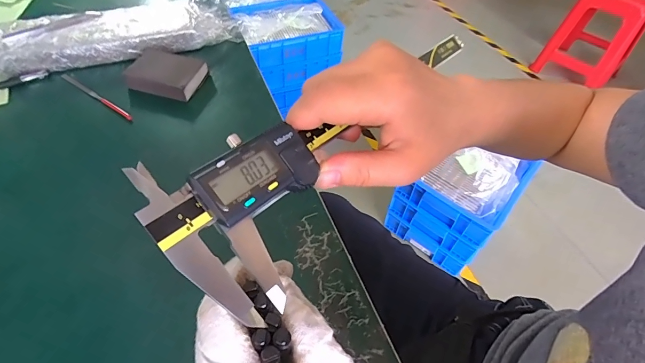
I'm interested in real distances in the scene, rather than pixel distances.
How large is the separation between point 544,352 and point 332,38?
1168 millimetres

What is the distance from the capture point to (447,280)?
548mm

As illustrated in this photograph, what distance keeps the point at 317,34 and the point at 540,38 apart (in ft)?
6.352

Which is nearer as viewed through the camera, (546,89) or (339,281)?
(546,89)

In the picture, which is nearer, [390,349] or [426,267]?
[390,349]

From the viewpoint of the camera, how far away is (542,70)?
5.662ft

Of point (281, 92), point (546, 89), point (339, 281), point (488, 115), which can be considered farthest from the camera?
point (281, 92)

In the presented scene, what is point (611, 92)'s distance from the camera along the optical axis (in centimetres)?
29.4

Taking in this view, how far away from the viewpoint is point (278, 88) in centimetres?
128.1

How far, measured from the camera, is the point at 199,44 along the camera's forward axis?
557 millimetres

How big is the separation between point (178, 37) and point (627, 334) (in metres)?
0.604

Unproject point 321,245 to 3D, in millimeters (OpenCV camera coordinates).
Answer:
(-1, 67, 369)

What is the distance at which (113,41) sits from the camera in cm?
51.2

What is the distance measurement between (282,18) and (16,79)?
36.93 inches

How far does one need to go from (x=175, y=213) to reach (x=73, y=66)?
0.515 meters

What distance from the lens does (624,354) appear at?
19.7 centimetres

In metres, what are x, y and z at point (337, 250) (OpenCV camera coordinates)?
(0.016, 0.072, 0.366)

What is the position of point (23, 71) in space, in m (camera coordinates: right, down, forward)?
(-0.424, -0.156, 0.497)

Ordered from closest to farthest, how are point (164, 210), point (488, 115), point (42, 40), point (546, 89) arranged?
point (164, 210) → point (488, 115) → point (546, 89) → point (42, 40)

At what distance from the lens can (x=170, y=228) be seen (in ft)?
0.472

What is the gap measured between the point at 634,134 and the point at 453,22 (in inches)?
81.68

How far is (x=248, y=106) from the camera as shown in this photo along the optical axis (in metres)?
0.491

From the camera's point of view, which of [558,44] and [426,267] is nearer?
[426,267]
